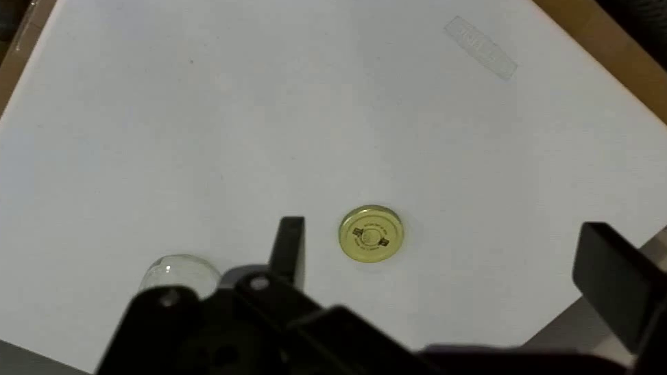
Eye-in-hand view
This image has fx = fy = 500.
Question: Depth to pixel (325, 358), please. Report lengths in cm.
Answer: Approximately 8.6 centimetres.

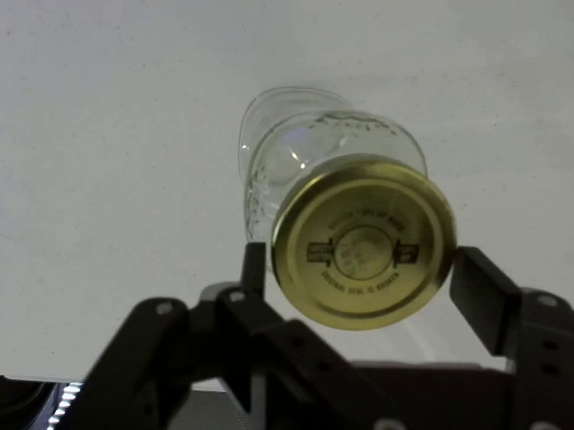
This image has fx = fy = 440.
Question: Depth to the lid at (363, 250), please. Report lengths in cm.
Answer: Approximately 15.8 centimetres.

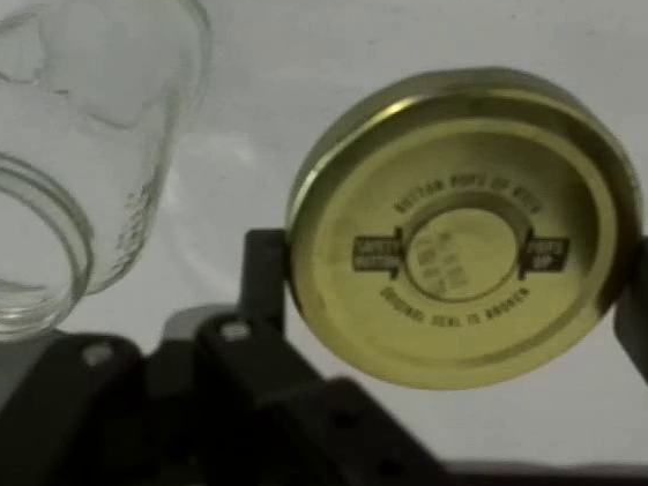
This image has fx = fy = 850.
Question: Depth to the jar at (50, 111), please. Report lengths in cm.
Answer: Approximately 24.4 centimetres.

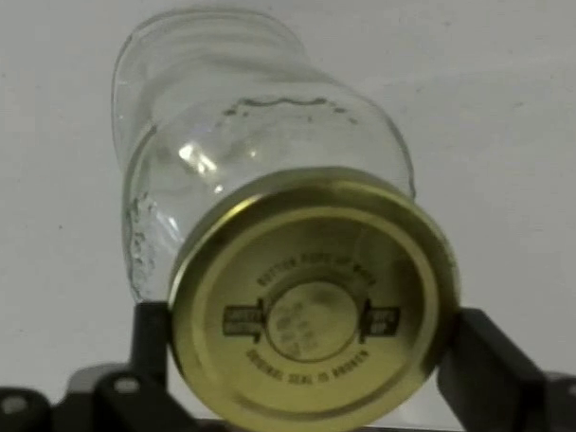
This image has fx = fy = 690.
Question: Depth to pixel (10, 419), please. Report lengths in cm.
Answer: Approximately 10.1 centimetres.

